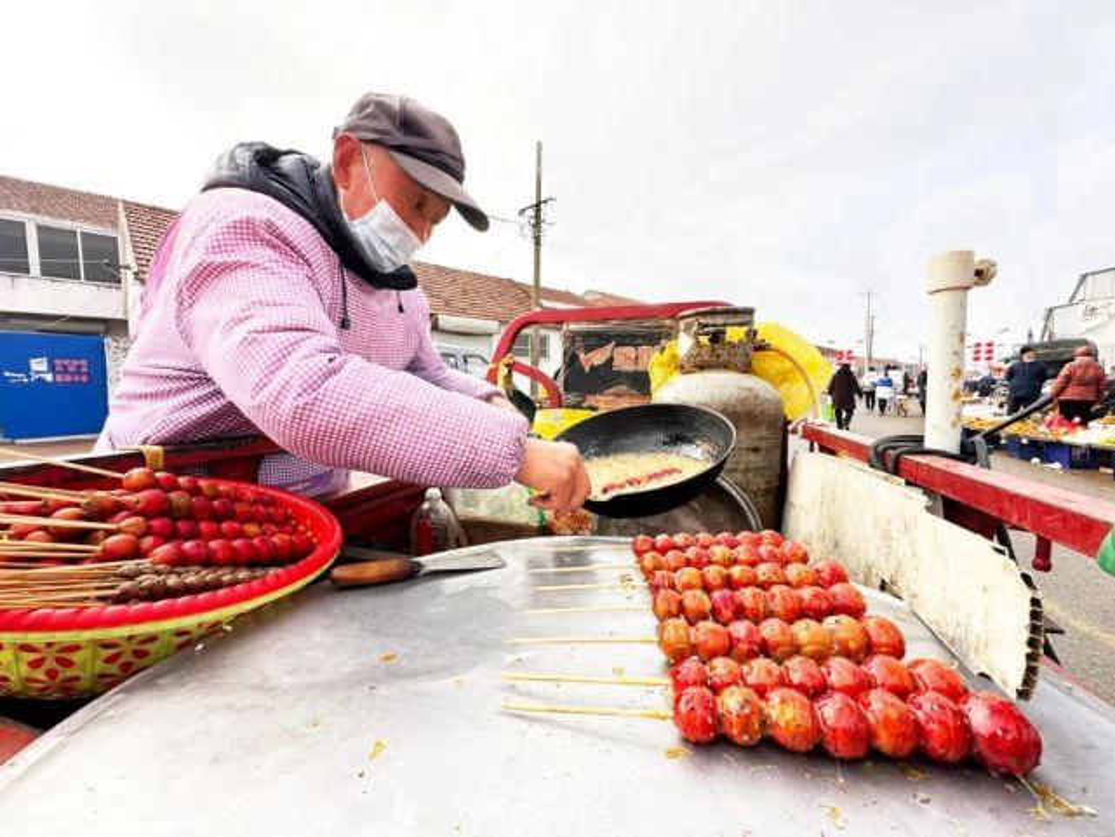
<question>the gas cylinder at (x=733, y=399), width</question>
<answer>27 centimeters</answer>
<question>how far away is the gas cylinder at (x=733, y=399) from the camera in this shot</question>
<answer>142 centimeters</answer>
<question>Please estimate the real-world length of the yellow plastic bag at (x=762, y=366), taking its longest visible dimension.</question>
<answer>45 centimeters</answer>
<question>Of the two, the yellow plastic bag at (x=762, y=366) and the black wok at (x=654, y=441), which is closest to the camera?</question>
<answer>the black wok</answer>
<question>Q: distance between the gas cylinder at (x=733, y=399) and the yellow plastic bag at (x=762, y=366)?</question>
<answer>25 centimeters</answer>
